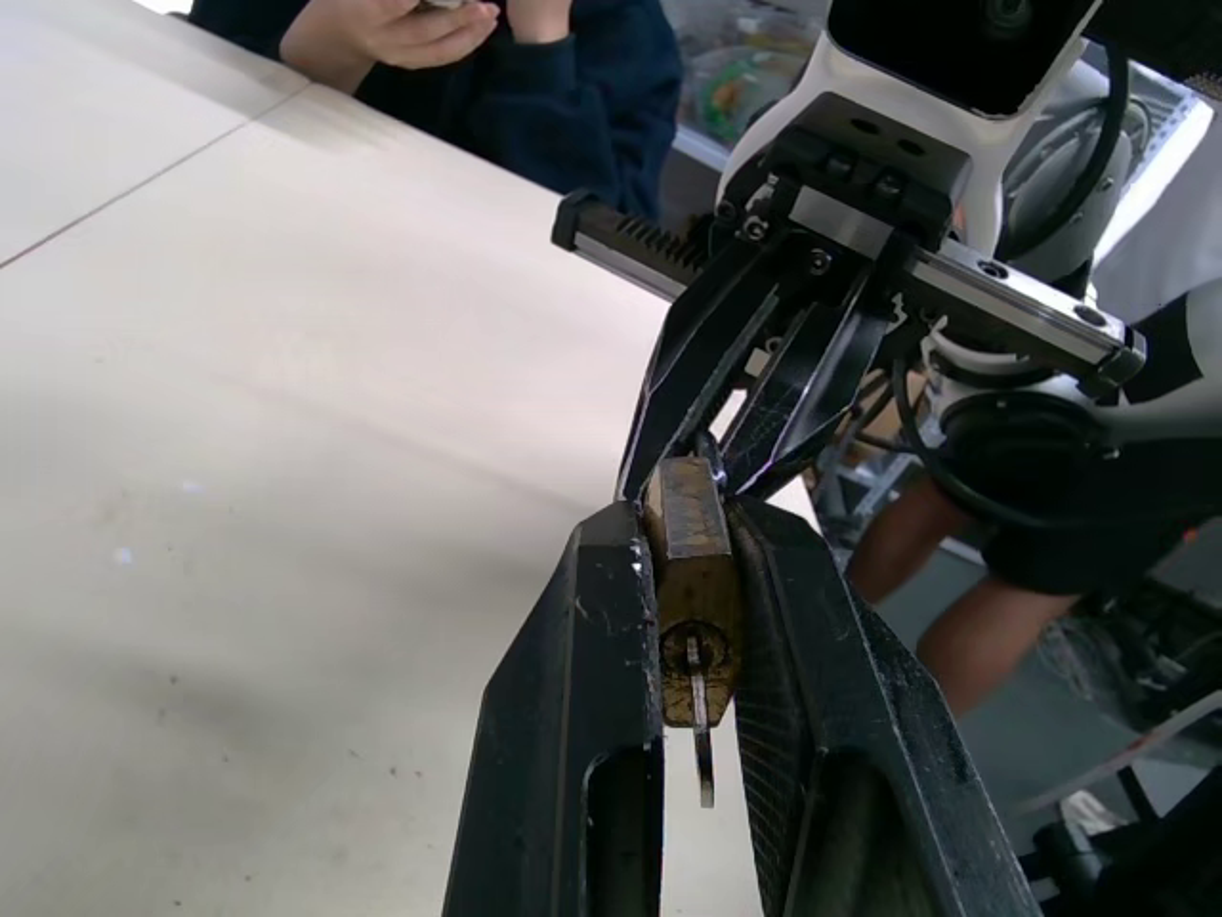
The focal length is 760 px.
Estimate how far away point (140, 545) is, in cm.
21.8
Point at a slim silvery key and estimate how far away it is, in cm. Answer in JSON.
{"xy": [701, 717], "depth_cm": 8.7}
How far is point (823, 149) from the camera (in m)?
0.137
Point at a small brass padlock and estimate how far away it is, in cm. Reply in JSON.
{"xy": [692, 595], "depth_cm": 8.3}
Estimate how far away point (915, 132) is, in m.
0.138
